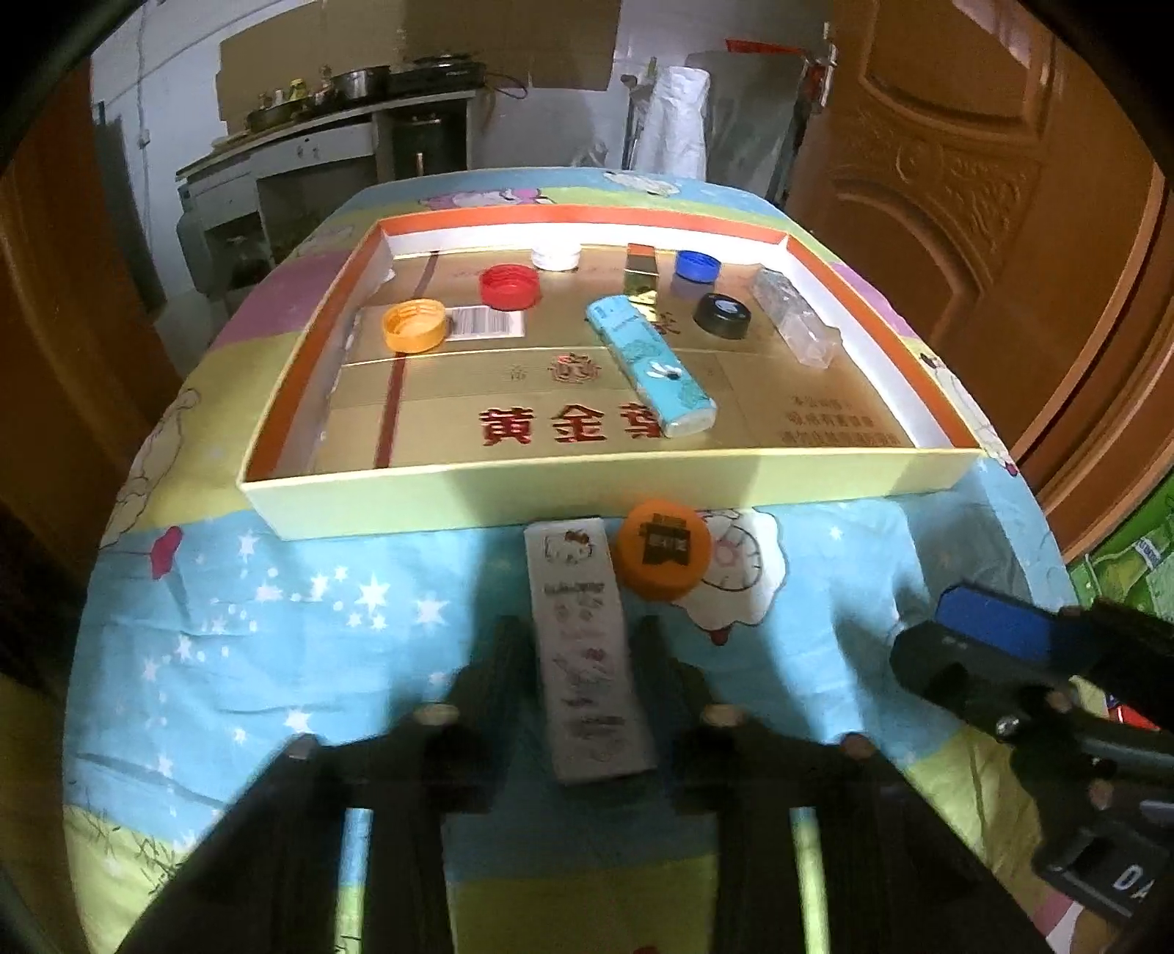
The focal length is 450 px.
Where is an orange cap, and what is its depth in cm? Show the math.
Location: (662, 548)
Edges: (639, 595), (684, 506)
Size in pixels = √((684 - 639)² + (595 - 506)²) = 100 px
True size ≈ 3.1 cm
Distance = focal length · true size / size in pixels = 450 · 3.1 / 100 = 13.9 cm
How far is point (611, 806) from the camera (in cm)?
10.0
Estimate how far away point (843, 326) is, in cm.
23.5
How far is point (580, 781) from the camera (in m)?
0.098
